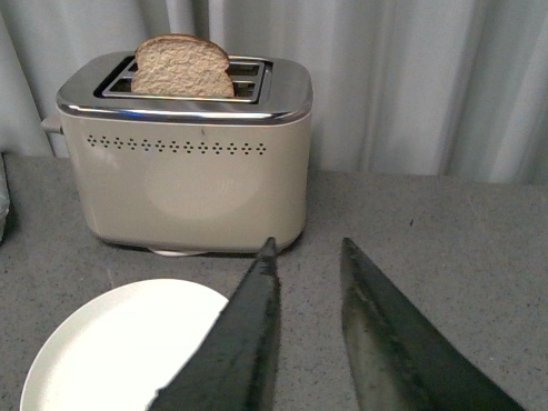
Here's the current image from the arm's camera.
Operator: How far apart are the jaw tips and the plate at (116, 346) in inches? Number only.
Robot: 14
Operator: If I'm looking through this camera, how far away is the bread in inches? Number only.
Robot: 17
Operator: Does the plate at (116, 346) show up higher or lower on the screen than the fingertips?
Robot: Lower
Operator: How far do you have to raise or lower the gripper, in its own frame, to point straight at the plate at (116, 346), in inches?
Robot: 11 down
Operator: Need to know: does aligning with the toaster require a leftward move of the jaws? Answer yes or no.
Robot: Yes
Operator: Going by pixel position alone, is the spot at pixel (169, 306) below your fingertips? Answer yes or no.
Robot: Yes
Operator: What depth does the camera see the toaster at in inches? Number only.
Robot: 16
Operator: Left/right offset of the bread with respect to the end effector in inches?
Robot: 3 to the left
